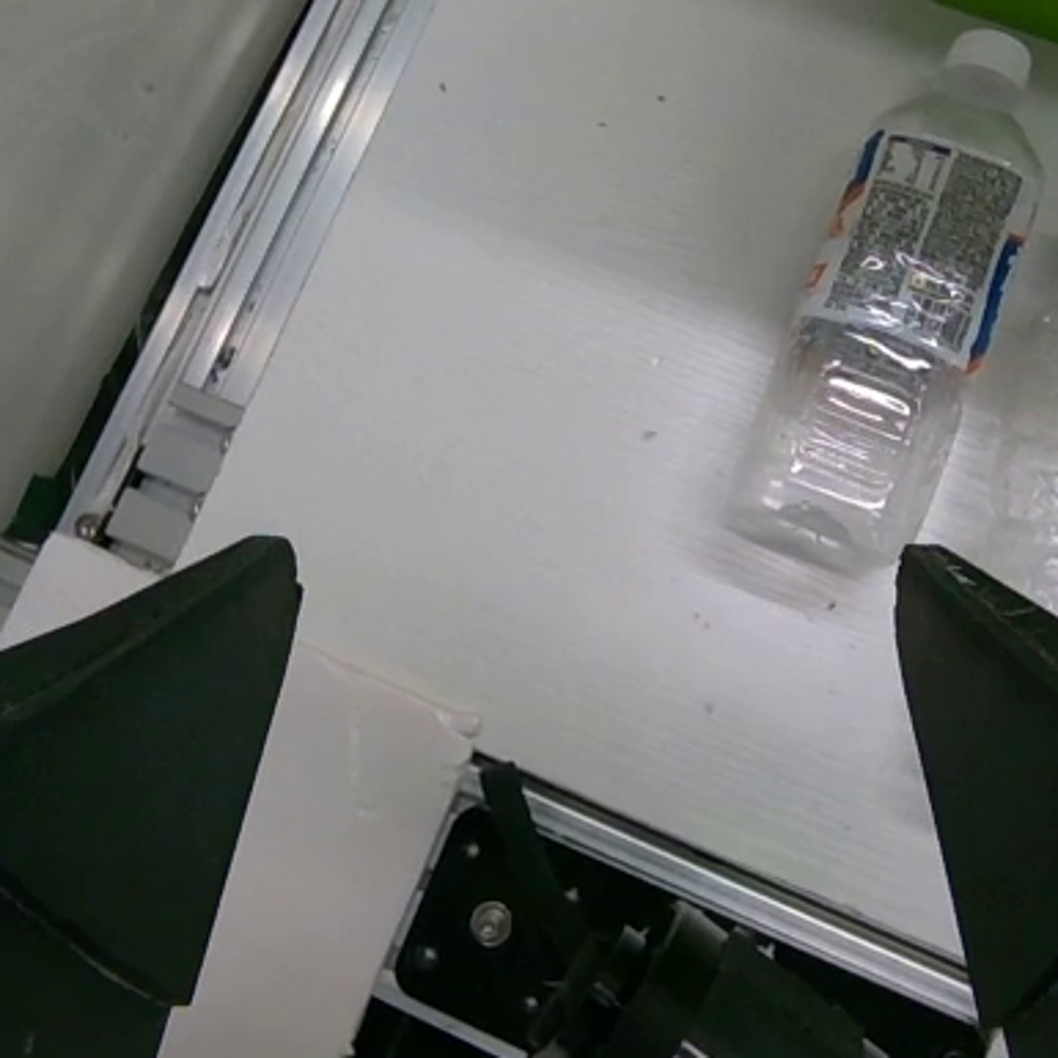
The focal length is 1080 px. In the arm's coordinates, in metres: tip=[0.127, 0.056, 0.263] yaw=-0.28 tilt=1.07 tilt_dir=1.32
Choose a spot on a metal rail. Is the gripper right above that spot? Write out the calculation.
Metal rail: pixel (292, 160)
Going straight down, the gripper lands at: (651, 619)
Offset right in the image ~ -0.153 m
Offset up in the image ~ 0.191 m
Image right, in the arm's axes = (cos(yaw), sin(yaw)) = (cos(-0.28), sin(-0.28)) = (0.961, -0.276)
Image up, in the arm's axes = (-sin(yaw), cos(yaw)) = (0.276, 0.961)
Move = offset right * image right + offset up * image up = -0.153 * (0.961, -0.276) + 0.191 * (0.276, 0.961) = (-0.094, 0.226) m
Goal = tip + move = (0.127, 0.056) + (-0.094, 0.226) = (0.033, 0.282) m
Length of the move = sqrt((-0.094)**2 + 0.226**2) = 0.245 m
Lined up (within 0.02 m)? 0.245 >= 0.02, so no
